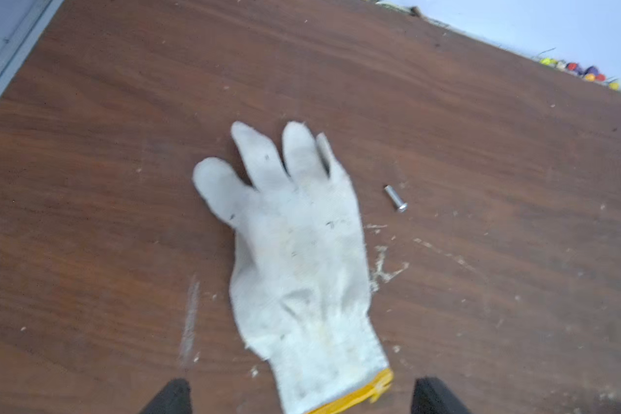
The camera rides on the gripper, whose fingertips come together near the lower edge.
<question>How far is the fingertip position from the white glove?
A: 14 cm
B: 7 cm
C: 3 cm</question>
<answer>A</answer>
